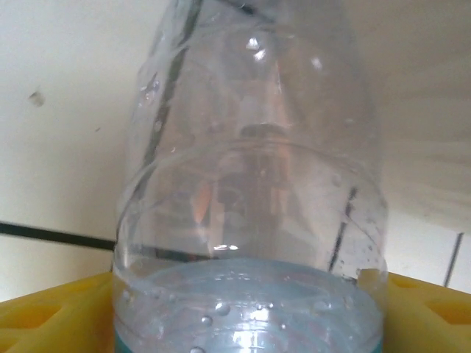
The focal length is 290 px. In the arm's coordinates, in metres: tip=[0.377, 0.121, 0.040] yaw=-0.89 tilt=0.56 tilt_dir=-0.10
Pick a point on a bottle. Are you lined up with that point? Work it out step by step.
Bottle: at (250, 220)
Where the gripper would land: (241, 286)
Error right in the image ~ 0.014 m
Error up in the image ~ 0.016 m
Image right, in the arm's axes = (cos(yaw), sin(yaw)) = (cos(-0.89), sin(-0.89)) = (0.629, -0.777)
Image up, in the arm's axes = (-sin(yaw), cos(yaw)) = (0.777, 0.629)
Move = error right * image right + error up * image up = 0.014 * (0.629, -0.777) + 0.016 * (0.777, 0.629) = (0.021, -0.001) m
Target = tip + move = (0.377, 0.121) + (0.021, -0.001) = (0.398, 0.120) m
Distance to move = sqrt(0.021**2 + (-0.001)**2) = 0.021 m
Lined up (within 0.02 m)? 0.021 >= 0.02, so no
